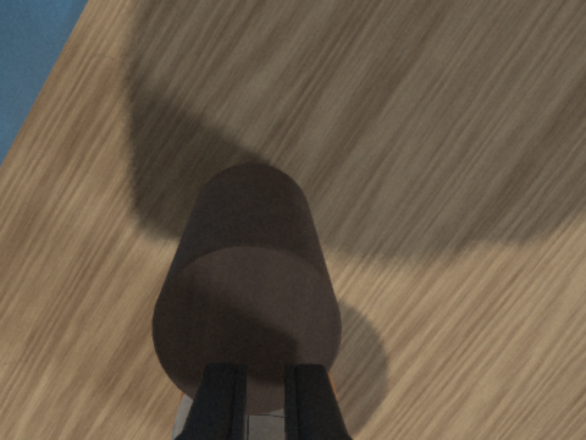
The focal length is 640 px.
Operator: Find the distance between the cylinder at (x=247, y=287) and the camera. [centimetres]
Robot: 11.6 centimetres
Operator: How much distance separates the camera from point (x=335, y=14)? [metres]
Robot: 0.175 metres
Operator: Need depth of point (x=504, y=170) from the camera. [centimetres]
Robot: 19.0 centimetres
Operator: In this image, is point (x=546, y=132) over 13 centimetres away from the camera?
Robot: yes
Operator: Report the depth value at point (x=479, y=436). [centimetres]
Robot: 21.5 centimetres
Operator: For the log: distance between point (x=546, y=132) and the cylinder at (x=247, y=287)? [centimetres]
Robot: 11.5 centimetres
